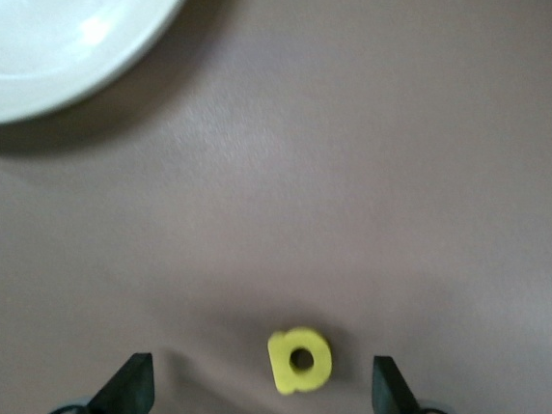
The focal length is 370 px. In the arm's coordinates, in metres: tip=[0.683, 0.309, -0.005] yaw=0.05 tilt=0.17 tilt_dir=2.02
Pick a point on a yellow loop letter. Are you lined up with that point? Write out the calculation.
Yellow loop letter: pixel (299, 361)
Where the gripper would land: (266, 365)
Gap right in the picture ≈ 0.014 m
Gap up in the picture ≈ 0.003 m
Picture right, in the arm's axes = (cos(yaw), sin(yaw)) = (cos(0.05), sin(0.05)) = (0.999, 0.050)
Picture up, in the arm's axes = (-sin(yaw), cos(yaw)) = (-0.050, 0.999)
Move = gap right × picture right + gap up × picture up = 0.014 × (0.999, 0.050) + 0.003 × (-0.050, 0.999) = (0.014, 0.004) m
Target = tip + move = (0.683, 0.309) + (0.014, 0.004) = (0.697, 0.313) m
Length of the move = √(0.014² + 0.004²) = 0.015 m
Lined up (within 0.02 m)? 0.015 < 0.02, so yes
